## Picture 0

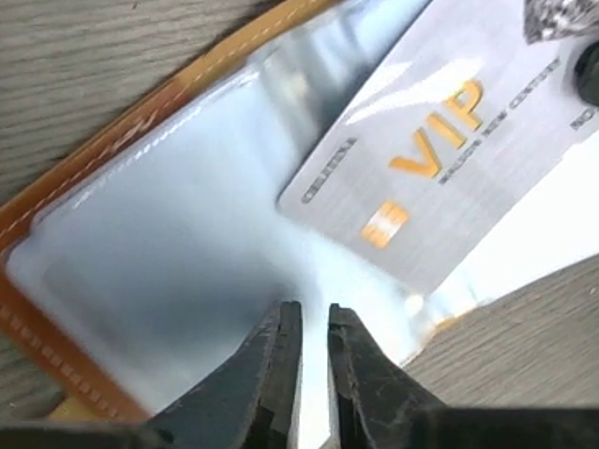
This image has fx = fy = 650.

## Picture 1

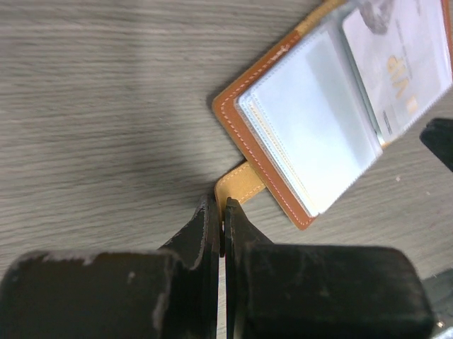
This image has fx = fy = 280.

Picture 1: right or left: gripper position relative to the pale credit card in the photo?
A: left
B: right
A
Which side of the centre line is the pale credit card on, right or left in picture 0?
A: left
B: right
B
